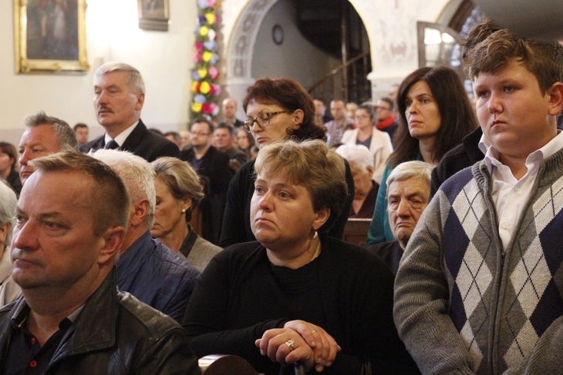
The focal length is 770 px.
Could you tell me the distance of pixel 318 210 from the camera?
2.30 metres

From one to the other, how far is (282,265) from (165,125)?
1015 centimetres

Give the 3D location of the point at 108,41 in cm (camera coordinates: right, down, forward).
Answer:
(-260, -218, 1152)

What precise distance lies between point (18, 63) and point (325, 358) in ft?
31.3

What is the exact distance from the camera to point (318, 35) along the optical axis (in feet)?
52.4

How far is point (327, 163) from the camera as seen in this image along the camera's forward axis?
2345 mm

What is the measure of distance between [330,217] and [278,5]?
12.7 m

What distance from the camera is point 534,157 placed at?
1831 mm

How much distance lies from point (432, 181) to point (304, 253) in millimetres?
529

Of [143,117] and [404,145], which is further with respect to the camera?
[143,117]

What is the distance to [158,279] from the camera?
240cm

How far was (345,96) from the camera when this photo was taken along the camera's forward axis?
1354 cm

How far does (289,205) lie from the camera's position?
7.38 feet

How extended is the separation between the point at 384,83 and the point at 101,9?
171 inches

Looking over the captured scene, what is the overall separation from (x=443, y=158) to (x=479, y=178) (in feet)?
1.81

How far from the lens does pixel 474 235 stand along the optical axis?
6.15 feet

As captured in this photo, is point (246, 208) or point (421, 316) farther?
point (246, 208)

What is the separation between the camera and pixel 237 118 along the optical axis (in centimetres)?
1186

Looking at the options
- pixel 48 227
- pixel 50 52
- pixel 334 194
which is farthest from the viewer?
pixel 50 52

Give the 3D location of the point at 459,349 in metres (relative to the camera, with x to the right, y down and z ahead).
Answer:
(0.42, 0.38, 1.82)

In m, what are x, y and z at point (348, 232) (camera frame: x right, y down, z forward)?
(0.35, 0.24, 4.05)

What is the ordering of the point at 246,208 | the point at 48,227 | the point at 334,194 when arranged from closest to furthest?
the point at 48,227, the point at 334,194, the point at 246,208

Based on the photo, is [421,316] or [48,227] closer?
[48,227]
